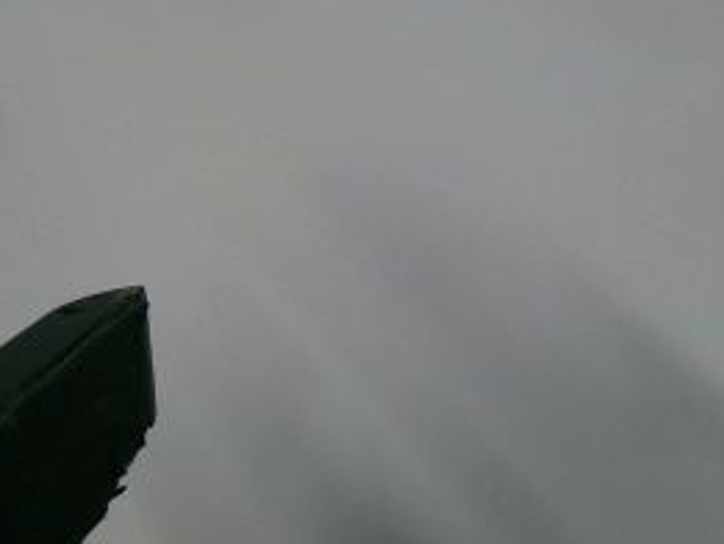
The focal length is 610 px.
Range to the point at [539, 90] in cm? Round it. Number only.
21
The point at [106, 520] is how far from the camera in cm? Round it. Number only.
14
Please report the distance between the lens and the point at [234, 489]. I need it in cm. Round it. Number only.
14
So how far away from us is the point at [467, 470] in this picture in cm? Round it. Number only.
14
